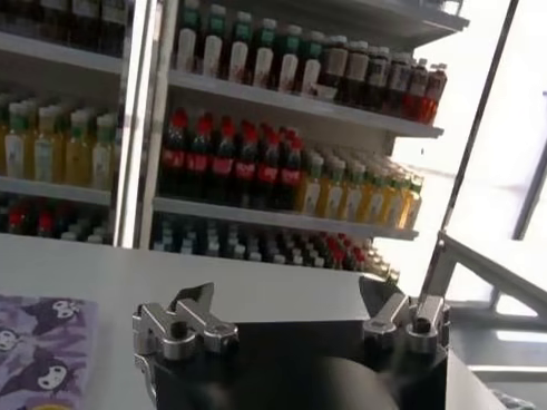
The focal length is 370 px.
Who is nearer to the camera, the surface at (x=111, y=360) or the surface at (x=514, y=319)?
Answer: the surface at (x=111, y=360)
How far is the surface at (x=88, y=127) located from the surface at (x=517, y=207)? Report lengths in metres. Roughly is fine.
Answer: approx. 2.28 meters
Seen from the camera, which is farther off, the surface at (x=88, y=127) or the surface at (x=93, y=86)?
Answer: the surface at (x=93, y=86)
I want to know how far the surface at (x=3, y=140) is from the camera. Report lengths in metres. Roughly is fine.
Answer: approx. 0.99 meters
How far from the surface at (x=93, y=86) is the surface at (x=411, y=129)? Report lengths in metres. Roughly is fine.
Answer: approx. 1.09 meters
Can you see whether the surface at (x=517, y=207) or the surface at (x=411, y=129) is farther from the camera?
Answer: the surface at (x=517, y=207)
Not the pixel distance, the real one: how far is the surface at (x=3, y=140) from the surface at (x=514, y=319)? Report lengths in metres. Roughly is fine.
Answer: approx. 2.82 meters
